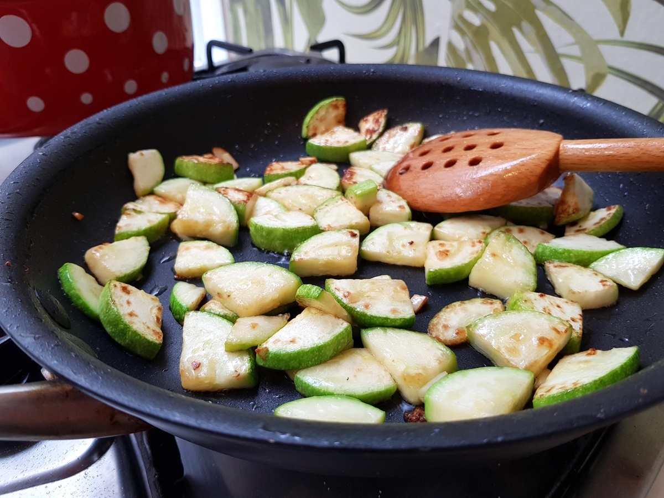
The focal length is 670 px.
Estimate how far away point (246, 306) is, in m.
0.321
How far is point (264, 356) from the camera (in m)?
0.289
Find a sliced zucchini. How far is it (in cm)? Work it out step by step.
Pixel: (331, 410)
Edge pixels: (275, 408), (384, 413)
Span in the image = sqrt((384 - 275)**2 + (413 - 408)**2) = 109 px
Real span ~ 4.3 cm
Distance from the camera = focal length * real span / span in the image = 670 * 4.3 / 109 = 26.4 cm
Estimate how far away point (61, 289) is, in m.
0.322
